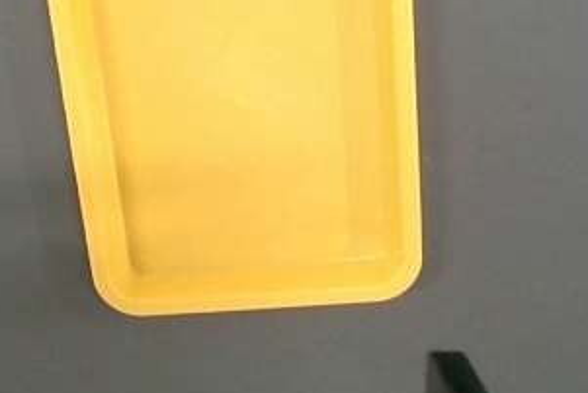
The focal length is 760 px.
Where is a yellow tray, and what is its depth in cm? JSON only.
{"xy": [231, 20], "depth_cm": 58.3}
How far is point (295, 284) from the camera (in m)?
0.622
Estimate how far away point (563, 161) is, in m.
0.599
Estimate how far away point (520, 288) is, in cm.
62.8
